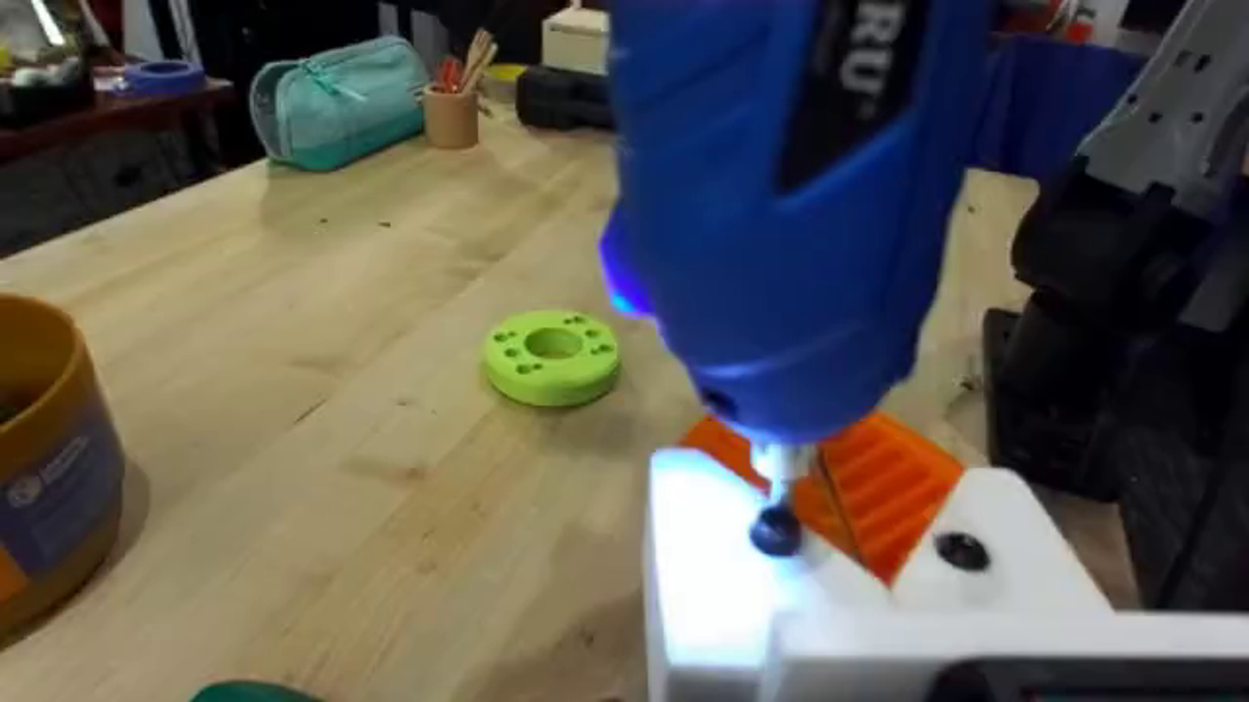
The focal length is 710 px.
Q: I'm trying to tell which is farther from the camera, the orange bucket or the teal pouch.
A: teal pouch
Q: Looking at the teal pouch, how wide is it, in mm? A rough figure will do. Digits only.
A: 116
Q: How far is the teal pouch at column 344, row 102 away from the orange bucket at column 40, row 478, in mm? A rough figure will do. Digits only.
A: 535
